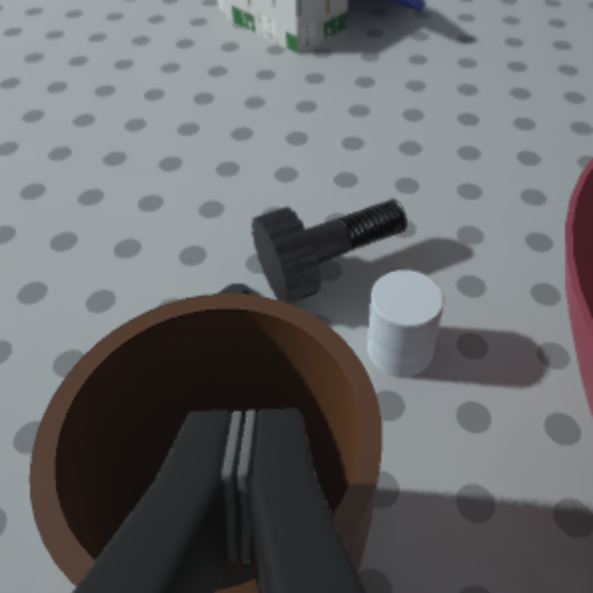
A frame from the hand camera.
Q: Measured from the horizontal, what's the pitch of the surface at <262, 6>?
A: 90 degrees
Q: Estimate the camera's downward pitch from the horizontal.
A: 51 degrees
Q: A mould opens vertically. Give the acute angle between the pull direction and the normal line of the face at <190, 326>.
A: 90 degrees
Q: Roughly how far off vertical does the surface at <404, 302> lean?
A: 90 degrees
